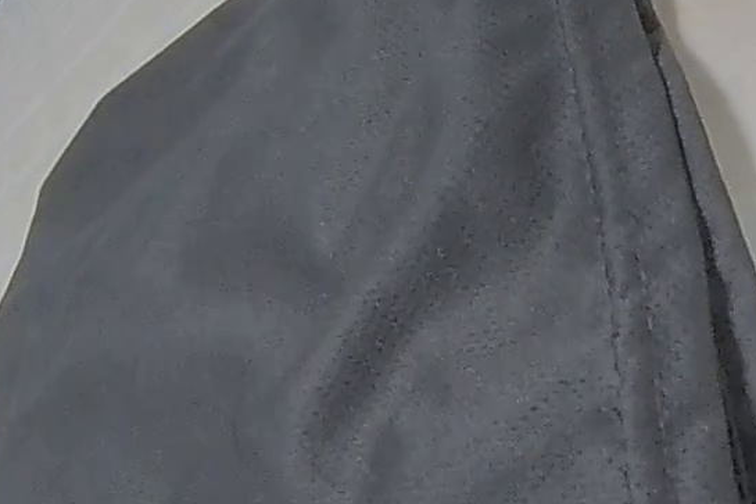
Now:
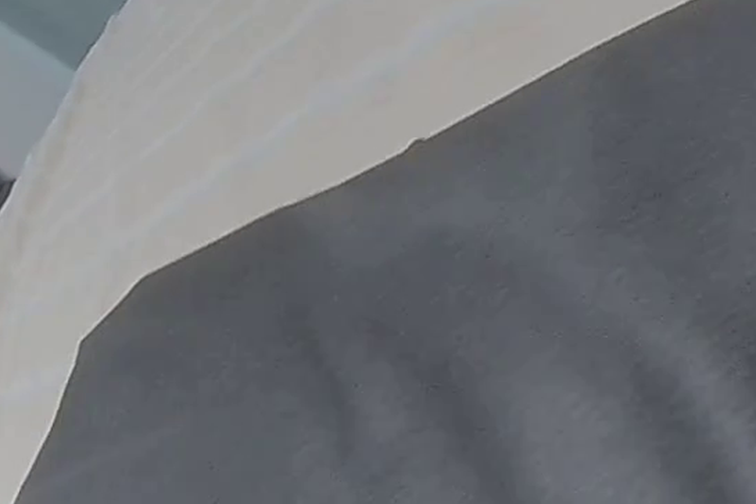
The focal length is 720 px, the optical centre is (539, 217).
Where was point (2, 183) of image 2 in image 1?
out of view
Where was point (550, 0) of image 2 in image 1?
out of view
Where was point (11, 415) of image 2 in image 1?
out of view
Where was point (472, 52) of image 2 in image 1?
out of view
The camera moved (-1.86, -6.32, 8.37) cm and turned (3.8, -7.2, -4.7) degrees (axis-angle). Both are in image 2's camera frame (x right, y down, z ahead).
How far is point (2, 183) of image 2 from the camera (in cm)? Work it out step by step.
Same point in image 1: out of view, so can't triangulate
Depth by eye ≈ 196.1 cm
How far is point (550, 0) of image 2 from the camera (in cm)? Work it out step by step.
Same point in image 1: out of view, so can't triangulate
Depth by eye ≈ 19.8 cm
